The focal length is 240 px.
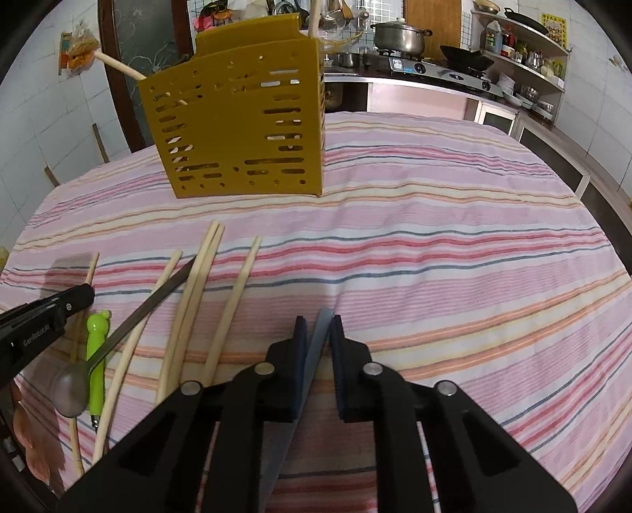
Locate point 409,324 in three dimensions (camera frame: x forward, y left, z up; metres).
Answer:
(0.123, -0.051, -0.036)

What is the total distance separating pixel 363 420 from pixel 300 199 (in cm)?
17.1

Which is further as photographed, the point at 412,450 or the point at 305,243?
the point at 305,243

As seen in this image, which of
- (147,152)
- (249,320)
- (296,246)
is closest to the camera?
(249,320)

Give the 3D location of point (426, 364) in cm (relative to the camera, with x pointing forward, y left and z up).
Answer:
(10.8, -5.6, -5.4)

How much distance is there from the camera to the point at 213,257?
157 millimetres

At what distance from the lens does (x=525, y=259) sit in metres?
0.145

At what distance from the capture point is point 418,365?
0.355ft

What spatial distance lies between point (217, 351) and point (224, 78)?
0.593 ft

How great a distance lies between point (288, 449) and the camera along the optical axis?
8.5 centimetres

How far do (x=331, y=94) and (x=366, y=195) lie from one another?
35.74 inches

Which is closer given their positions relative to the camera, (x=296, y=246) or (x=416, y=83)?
(x=296, y=246)

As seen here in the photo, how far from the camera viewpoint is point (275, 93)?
14.1cm

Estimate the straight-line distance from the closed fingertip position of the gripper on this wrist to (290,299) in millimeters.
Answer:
22

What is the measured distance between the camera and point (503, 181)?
21.9 centimetres

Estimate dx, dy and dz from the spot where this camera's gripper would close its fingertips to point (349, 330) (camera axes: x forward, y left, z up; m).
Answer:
(-0.005, -0.016, -0.001)

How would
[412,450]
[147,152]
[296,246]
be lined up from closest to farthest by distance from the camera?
[412,450]
[296,246]
[147,152]

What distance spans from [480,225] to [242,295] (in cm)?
19.1

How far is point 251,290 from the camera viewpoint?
141 mm

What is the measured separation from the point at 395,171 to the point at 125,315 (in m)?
0.262

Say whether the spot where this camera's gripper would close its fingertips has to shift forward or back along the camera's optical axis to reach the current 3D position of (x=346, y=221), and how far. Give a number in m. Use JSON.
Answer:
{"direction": "forward", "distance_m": 0.046}

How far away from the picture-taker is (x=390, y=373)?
75 mm

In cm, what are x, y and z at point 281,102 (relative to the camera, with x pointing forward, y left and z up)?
(14.7, 2.5, 11.2)

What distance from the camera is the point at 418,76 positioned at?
76.3 cm

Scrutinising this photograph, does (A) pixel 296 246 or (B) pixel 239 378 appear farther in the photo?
(A) pixel 296 246

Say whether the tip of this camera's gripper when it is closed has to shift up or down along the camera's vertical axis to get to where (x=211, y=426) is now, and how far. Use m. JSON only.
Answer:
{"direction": "down", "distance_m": 0.020}

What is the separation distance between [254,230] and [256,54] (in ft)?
0.428
